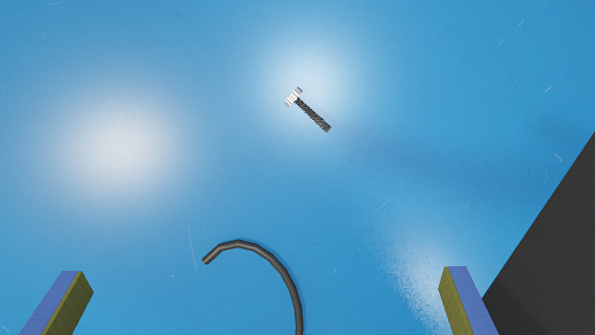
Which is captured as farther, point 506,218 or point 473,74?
point 506,218

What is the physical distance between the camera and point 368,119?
263 mm

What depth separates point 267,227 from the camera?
11.12 inches

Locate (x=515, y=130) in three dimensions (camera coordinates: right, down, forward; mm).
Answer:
(149, -25, 262)

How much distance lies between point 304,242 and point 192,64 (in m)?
0.15

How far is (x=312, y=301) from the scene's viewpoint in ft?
0.97

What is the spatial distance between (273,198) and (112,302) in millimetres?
154

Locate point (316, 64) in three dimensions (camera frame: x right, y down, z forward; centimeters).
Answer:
(1.3, -6.8, 25.6)

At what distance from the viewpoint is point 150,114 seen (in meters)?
0.27

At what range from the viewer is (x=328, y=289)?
11.51 inches

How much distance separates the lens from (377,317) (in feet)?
0.97

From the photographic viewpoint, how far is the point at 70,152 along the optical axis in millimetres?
274

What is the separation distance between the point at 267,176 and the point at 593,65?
0.749 feet

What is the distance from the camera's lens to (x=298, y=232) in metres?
0.28

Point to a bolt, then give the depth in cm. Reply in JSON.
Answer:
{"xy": [307, 109], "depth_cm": 25.4}

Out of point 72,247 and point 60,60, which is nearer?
point 60,60

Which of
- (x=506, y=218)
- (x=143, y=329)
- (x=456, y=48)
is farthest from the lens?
(x=143, y=329)

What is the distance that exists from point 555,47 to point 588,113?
0.05 meters
